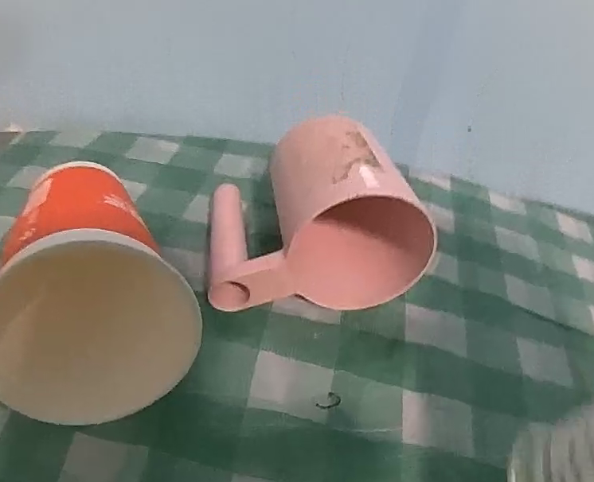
From the camera, how far is the orange paper cup @ (84, 327) (centimeters)?

Roughly 18.3 centimetres

From the camera, how far is the pink mug @ (354, 221) (centimeters)?

Roughly 28.3 centimetres

From the camera, how far is the green checked tablecloth @ (339, 470) (centimeters)?

Roughly 18.2 centimetres

